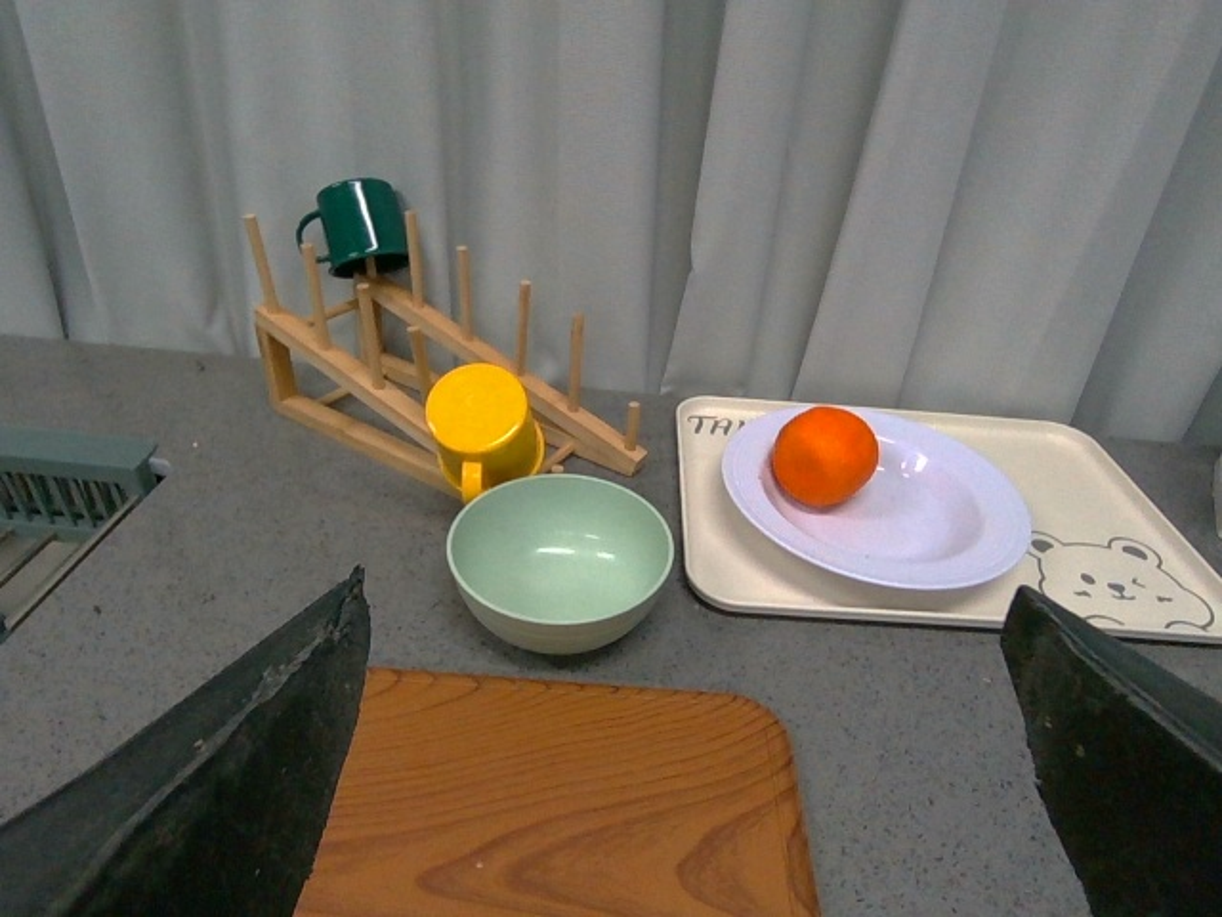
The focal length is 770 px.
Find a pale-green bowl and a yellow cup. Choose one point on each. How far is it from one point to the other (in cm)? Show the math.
Pale-green bowl: at (558, 558), depth: about 52.1 cm
Yellow cup: at (482, 426), depth: about 49.6 cm
Offset across the image: about 10.1 cm
Depth offset = 52.1 - 49.6 = 2.5 cm
Straight-line distance = sqrt(offset across the image^2 + depth offset^2) = sqrt(10.1^2 + 2.5^2) = 10.4 cm
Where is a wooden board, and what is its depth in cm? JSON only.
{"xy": [575, 791], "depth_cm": 37.5}
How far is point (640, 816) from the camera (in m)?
0.37
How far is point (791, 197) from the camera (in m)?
0.65
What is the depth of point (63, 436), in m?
0.62
